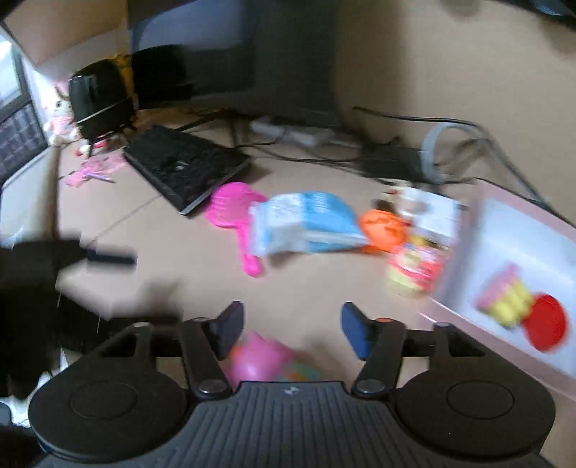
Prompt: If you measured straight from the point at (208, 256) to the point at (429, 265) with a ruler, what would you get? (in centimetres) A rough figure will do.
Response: 20 centimetres.

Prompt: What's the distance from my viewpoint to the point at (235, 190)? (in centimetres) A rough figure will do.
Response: 31 centimetres.

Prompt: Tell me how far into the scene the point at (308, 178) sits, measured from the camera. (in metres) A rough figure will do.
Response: 0.34 metres.

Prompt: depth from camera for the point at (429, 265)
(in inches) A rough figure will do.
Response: 8 inches.

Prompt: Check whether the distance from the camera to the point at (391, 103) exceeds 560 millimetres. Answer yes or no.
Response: No.

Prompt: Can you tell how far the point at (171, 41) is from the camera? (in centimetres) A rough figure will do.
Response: 40 centimetres.

